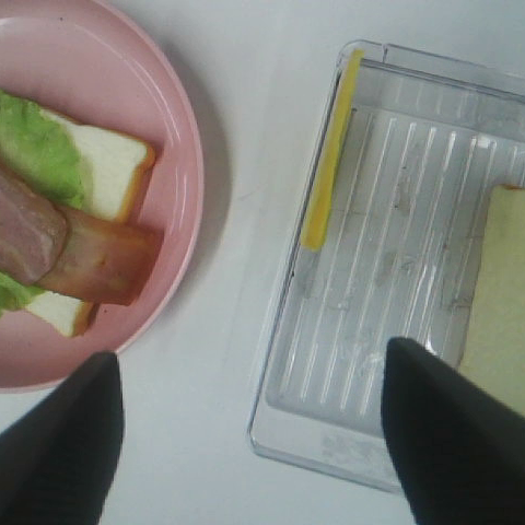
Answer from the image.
How far is the pink plate seen at (78, 57) from the end of the gripper fingers?
[A] 97 centimetres
[B] 12 centimetres
[C] 48 centimetres
[D] 24 centimetres
[D]
